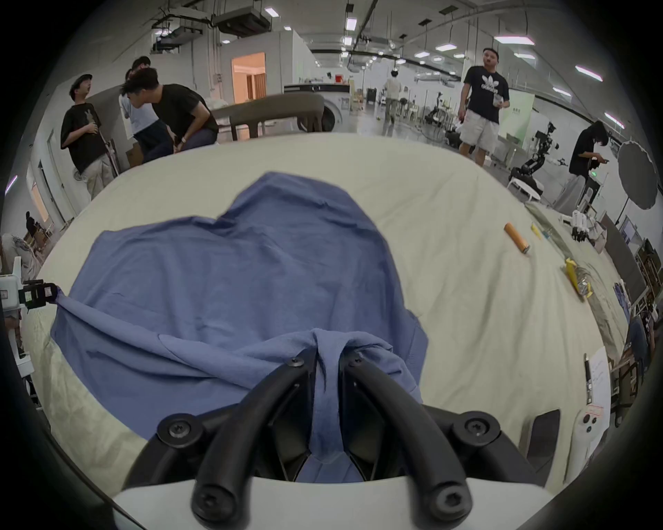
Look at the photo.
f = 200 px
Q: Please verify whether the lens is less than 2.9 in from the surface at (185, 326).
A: No
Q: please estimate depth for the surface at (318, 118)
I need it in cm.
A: About 89.9 cm
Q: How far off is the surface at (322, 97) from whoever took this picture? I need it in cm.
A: About 82.0 cm
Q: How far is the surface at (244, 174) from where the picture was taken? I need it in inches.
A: About 15.6 in
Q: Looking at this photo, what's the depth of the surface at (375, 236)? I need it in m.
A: About 0.237 m
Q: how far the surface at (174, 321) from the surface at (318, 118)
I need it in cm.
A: About 115.2 cm
